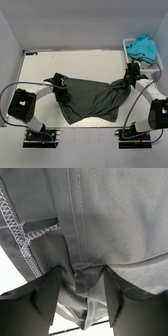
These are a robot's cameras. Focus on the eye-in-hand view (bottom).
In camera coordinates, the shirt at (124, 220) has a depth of 0.112 m.
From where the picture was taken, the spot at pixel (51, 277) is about 0.109 m away.
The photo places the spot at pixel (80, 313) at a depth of 0.237 m.
